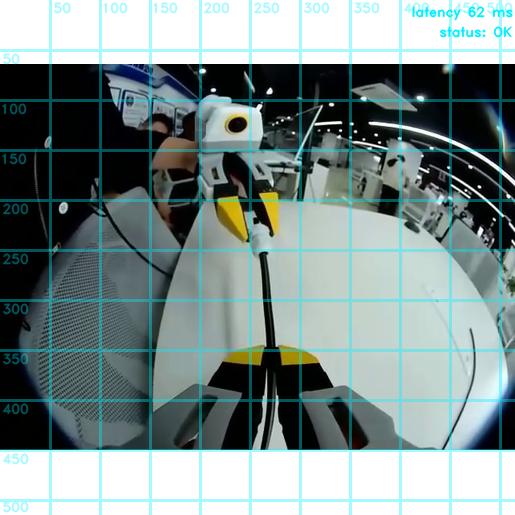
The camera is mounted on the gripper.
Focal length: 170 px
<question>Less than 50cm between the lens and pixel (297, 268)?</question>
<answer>Yes</answer>
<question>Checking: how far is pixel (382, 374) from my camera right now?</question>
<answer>15.8cm</answer>
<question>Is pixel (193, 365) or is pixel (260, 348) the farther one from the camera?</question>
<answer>Pixel (193, 365)</answer>
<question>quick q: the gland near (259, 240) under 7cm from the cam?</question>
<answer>No</answer>
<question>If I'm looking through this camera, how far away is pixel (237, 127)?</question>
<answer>14.9cm</answer>
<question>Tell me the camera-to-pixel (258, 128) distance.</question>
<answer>15.9cm</answer>
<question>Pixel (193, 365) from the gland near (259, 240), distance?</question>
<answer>16.6cm</answer>
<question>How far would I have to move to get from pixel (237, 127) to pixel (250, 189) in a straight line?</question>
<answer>8.1cm</answer>
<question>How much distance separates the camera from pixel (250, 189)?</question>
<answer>18.3cm</answer>
